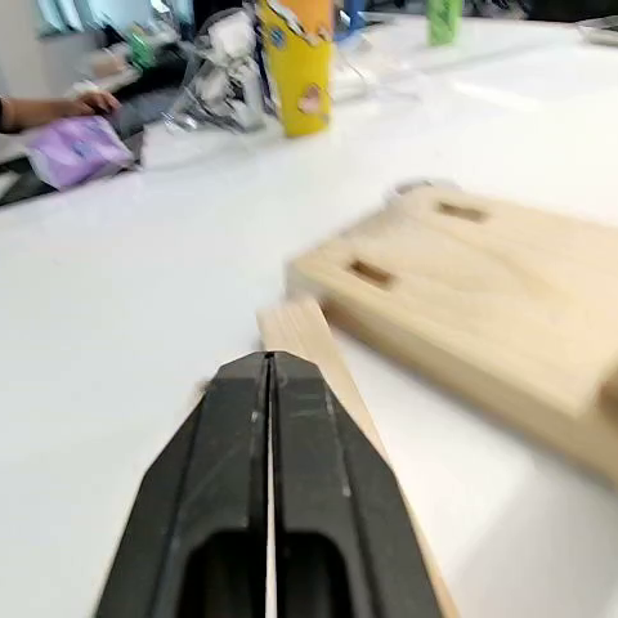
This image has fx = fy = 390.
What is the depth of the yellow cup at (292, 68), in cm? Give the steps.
True size ≈ 7.6 cm
Opposite edges: (268, 68), (328, 68)
Size in pixels = 328 - 268 = 60 px
Depth = focal length × true size / size in pixels = 390 × 7.6 / 60 = 49.4 cm
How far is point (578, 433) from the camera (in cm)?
14.1
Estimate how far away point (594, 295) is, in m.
0.176
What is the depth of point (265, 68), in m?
0.512
